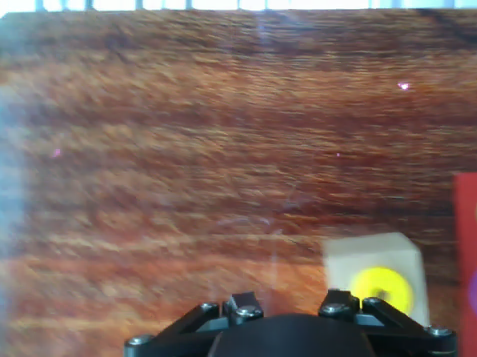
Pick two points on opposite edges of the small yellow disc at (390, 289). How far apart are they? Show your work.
Real size ≈ 3.9 cm
Endpoints: (354, 278), (413, 296)
Apparent size = √((413 - 354)² + (296 - 278)²) = 62 px
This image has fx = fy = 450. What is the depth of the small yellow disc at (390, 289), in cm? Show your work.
Depth = focal length × real size / apparent size = 450 × 3.9 / 62 = 28.3 cm
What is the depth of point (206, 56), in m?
0.350
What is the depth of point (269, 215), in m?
0.352
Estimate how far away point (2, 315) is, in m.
0.361
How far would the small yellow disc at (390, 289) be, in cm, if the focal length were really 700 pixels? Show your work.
Depth = focal length × real size / apparent size = 700 × 3.9 / 62 = 44.0 cm
